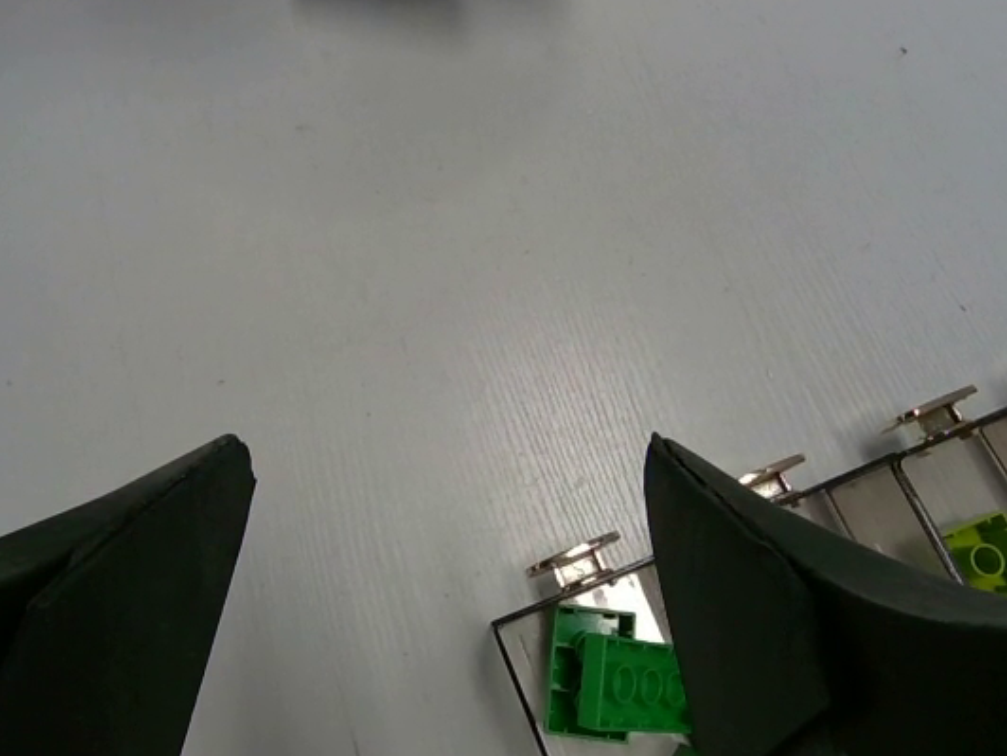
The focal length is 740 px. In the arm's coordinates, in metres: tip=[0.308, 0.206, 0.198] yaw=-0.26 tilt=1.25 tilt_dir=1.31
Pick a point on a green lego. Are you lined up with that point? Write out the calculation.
Green lego: at (631, 688)
Where the gripper would land if it went straight down: (459, 562)
Offset right in the picture ≈ 0.064 m
Offset up in the picture ≈ -0.049 m
Picture right, in the arm's axes = (cos(yaw), sin(yaw)) = (cos(-0.26), sin(-0.26)) = (0.966, -0.257)
Picture up, in the arm's axes = (-sin(yaw), cos(yaw)) = (0.257, 0.966)
Move = offset right × picture right + offset up × picture up = 0.064 × (0.966, -0.257) + (-0.049) × (0.257, 0.966) = (0.049, -0.064) m
Goal = tip + move = (0.308, 0.206) + (0.049, -0.064) = (0.357, 0.142) m
Length of the move = √(0.049² + (-0.064)²) = 0.081 m
Lined up (within 0.02 m)? 0.081 ≥ 0.02, so no
